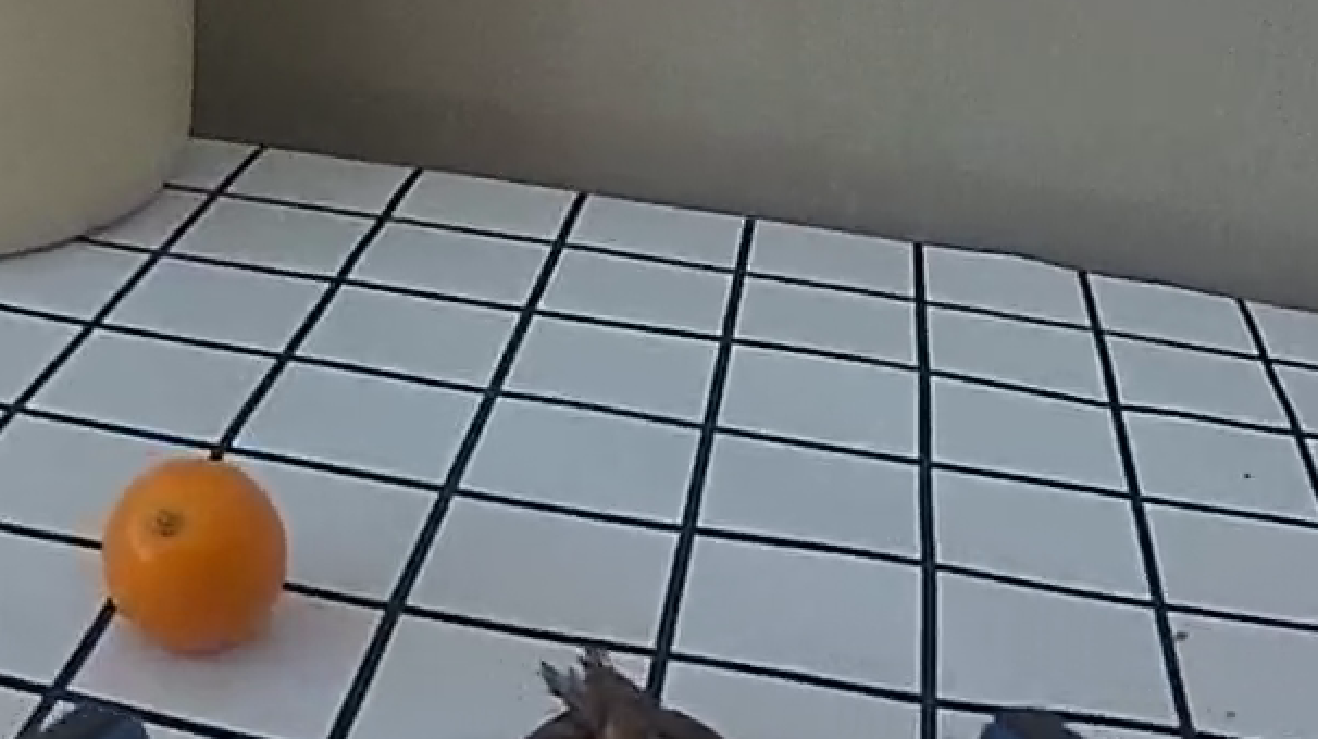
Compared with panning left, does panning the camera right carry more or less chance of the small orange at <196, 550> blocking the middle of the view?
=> Less.
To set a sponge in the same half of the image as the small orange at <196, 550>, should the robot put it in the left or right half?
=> Left.
